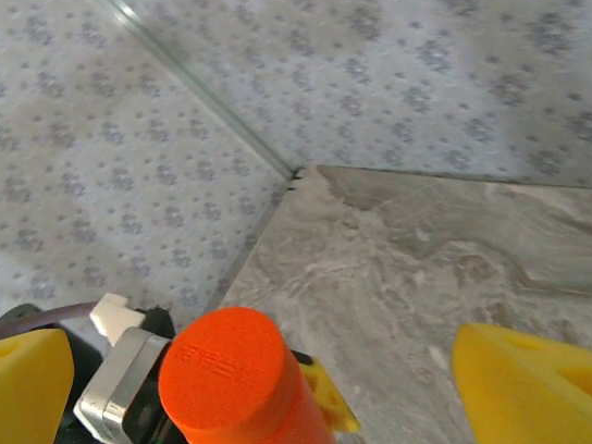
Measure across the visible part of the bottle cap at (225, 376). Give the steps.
Real size ≈ 5.5 cm
Endpoints: (159, 376), (304, 376)
Size in the image = 304 − 159 = 145 px
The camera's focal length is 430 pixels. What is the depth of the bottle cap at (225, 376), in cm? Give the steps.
Distance from the camera = focal length × real size ÷ size in the image = 430 × 5.5 ÷ 145 = 16.3 cm
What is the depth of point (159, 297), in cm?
85.5
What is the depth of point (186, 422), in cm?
14.3
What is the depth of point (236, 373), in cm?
15.2
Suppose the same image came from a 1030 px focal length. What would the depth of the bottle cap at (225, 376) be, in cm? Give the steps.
Distance from the camera = focal length × real size ÷ size in the image = 1030 × 5.5 ÷ 145 = 39.1 cm
